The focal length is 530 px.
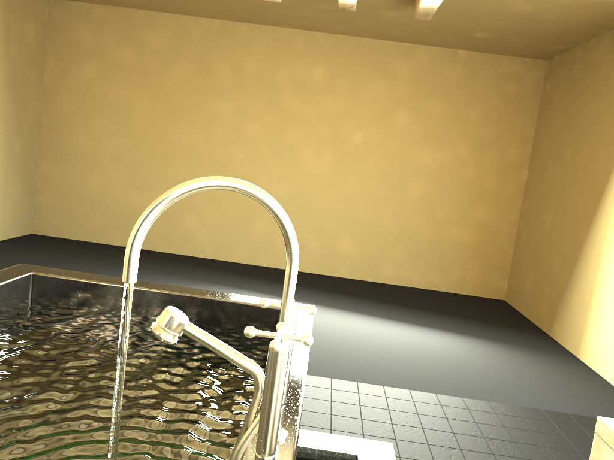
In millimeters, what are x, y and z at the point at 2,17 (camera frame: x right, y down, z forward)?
(-2946, -1975, 5137)

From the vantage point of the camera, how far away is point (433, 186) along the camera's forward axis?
19.4ft

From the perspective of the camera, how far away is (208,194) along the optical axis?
6.04m

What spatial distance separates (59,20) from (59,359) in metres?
5.60

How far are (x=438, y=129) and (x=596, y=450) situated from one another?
4.22 meters

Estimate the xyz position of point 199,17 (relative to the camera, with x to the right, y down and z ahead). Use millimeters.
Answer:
(-1174, -2243, 5833)

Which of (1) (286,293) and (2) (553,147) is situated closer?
(1) (286,293)

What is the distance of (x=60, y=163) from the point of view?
608cm

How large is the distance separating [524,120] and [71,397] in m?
5.61

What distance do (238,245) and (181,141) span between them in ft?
4.41

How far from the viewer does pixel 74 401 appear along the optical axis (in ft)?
4.01

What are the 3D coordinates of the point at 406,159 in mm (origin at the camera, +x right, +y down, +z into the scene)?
(1099, -691, 5890)

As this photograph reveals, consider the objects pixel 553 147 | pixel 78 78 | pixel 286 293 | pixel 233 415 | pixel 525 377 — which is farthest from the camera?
pixel 78 78

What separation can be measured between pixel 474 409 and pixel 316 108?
379 cm

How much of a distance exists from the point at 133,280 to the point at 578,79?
516cm

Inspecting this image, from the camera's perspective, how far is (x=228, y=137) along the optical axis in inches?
235

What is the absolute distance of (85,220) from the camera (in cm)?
614

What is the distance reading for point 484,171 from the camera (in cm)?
586

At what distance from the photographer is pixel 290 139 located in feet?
19.4

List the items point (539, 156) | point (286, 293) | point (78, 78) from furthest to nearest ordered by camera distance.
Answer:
point (78, 78) > point (539, 156) > point (286, 293)

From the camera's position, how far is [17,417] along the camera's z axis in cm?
112

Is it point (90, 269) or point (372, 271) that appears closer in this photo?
point (90, 269)

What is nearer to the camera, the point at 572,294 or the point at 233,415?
the point at 233,415
